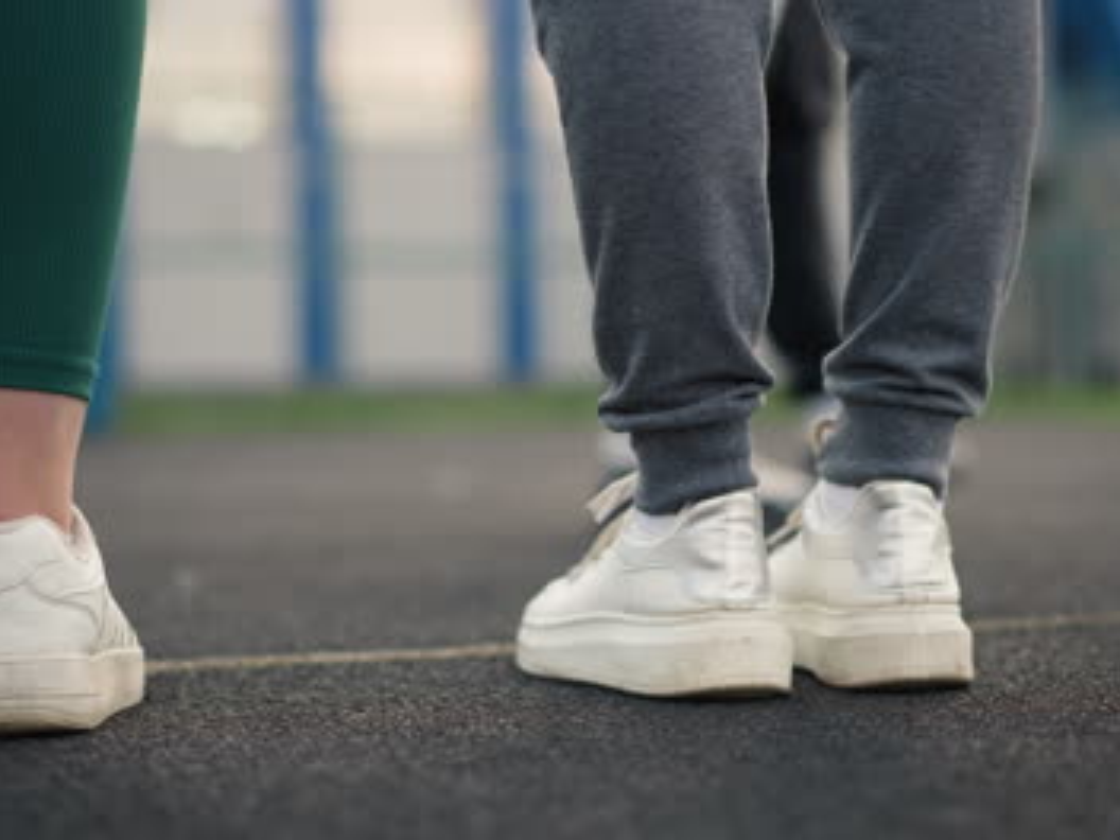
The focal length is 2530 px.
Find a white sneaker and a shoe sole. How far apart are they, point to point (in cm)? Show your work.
White sneaker: pixel (663, 606), depth ≈ 127.0 cm
Shoe sole: pixel (663, 653), depth ≈ 126.2 cm
Difference in the image plane ≈ 2.3 cm
Depth difference = 127.0 − 126.2 = 0.8 cm
Straight-line distance = √(difference in the image plane² + depth difference²) = √(2.3² + 0.8²) = 2.4 cm
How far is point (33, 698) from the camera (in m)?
1.197
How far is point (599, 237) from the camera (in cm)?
124.7
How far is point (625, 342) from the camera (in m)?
1.248
